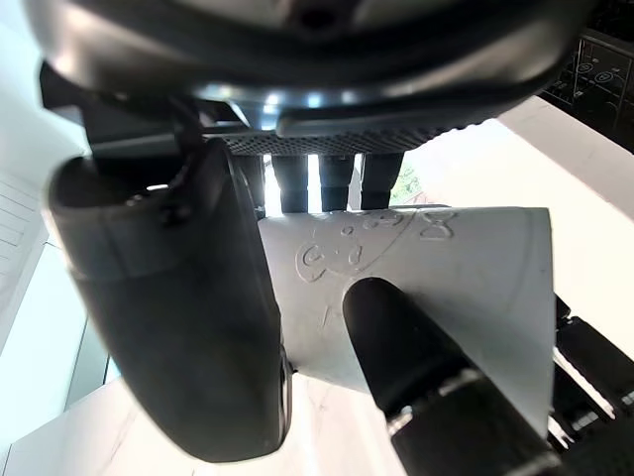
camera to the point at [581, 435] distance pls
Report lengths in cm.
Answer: 10.1 centimeters
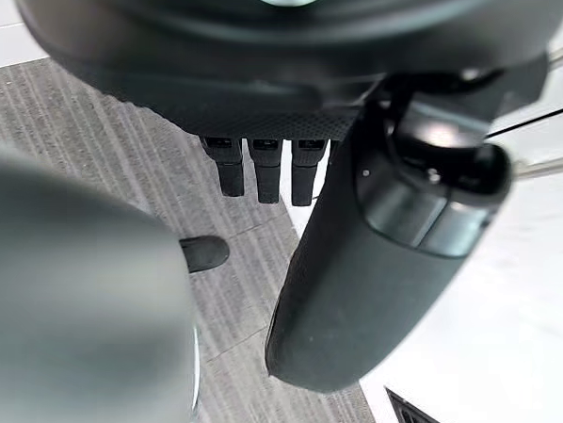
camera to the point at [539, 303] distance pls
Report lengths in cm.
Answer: 22.9 centimeters
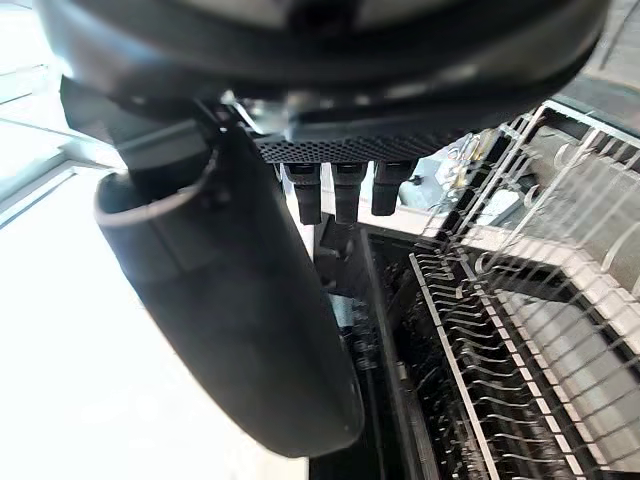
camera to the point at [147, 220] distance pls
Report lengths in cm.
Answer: 4.6 centimeters
